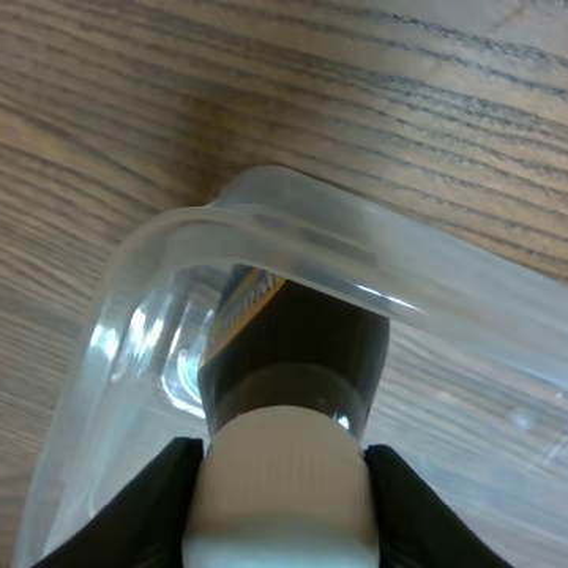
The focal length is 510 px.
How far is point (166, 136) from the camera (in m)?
0.17
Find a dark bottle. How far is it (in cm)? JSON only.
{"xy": [297, 344], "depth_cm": 10.4}
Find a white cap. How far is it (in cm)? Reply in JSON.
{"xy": [283, 496], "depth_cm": 7.2}
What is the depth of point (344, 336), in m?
0.11
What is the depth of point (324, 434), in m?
0.08
